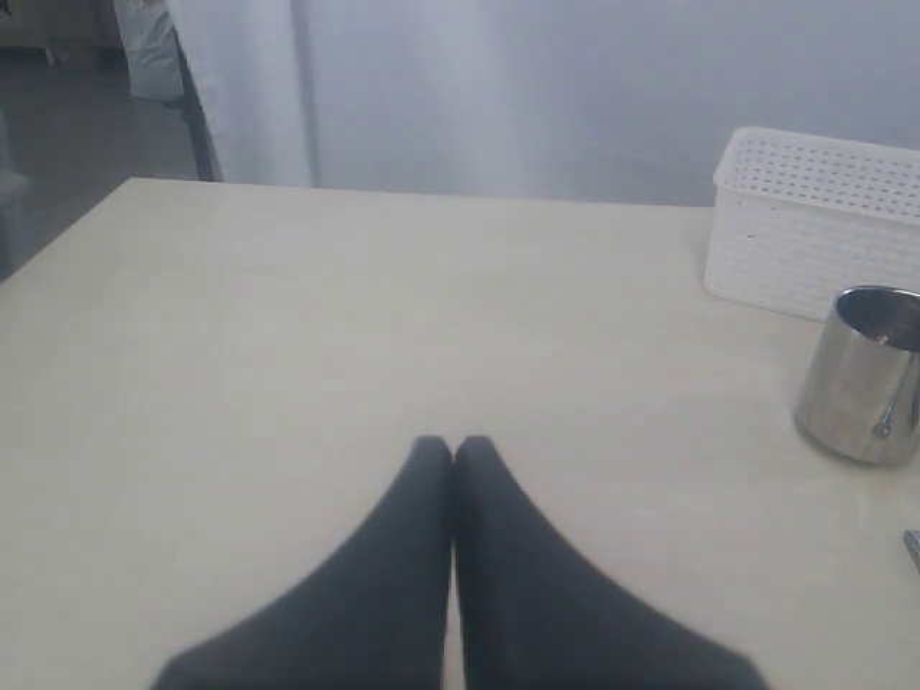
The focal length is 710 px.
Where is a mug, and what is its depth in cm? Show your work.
Position in the image: (863, 374)
Edges: (857, 286), (857, 462)
Size in pixels = 462 - 286 = 176 px
Real size: about 9.8 cm
Depth = focal length * real size / size in pixels = 710 * 9.8 / 176 = 39.5 cm
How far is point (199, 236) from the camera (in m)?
0.626
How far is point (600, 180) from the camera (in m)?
0.862
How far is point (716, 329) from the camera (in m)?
0.521
